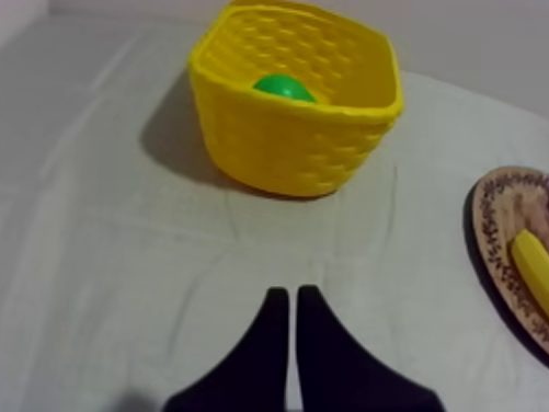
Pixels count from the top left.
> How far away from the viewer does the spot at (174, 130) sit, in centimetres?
Around 45.0 cm
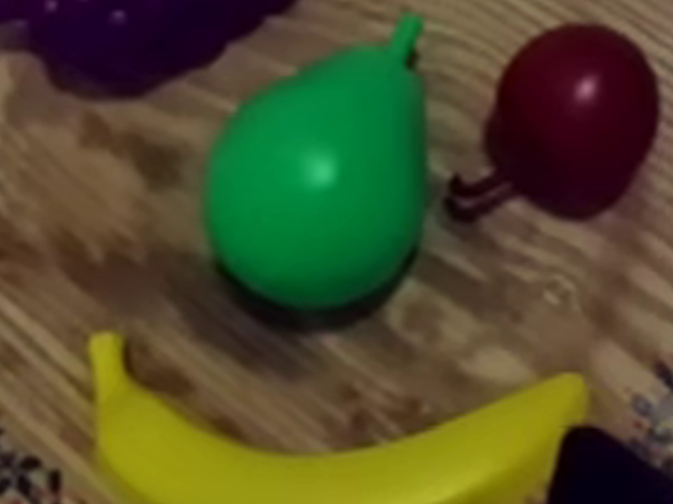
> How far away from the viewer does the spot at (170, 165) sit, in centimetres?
Around 33.0 cm
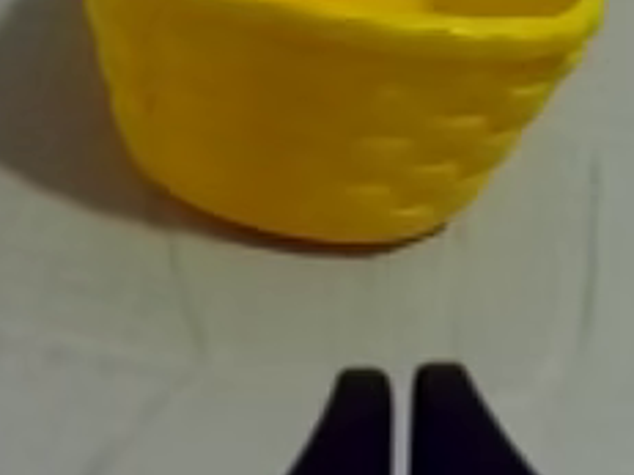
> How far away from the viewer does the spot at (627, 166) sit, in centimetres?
Around 49.1 cm
